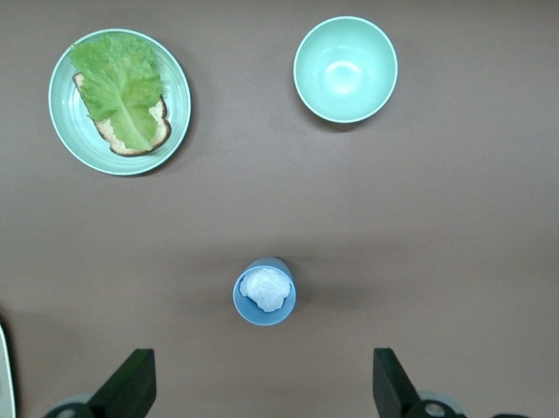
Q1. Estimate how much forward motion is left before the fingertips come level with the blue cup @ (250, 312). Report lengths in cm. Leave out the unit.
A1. 32.2

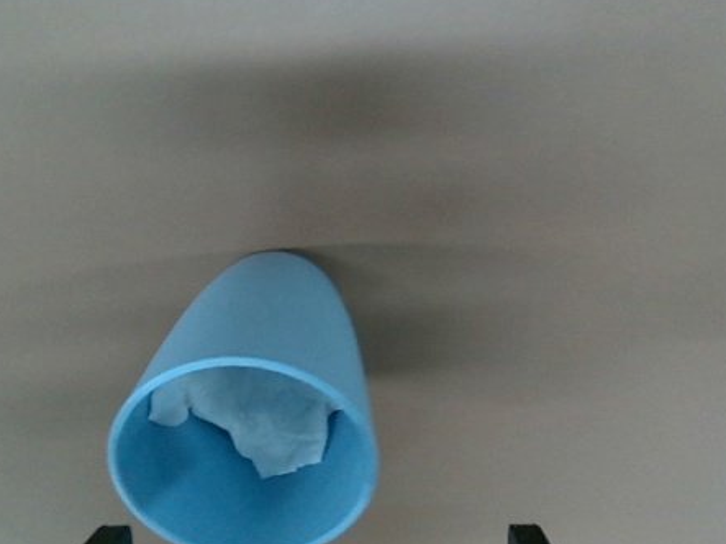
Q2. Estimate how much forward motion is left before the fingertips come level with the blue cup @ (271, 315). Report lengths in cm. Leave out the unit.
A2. 3.9

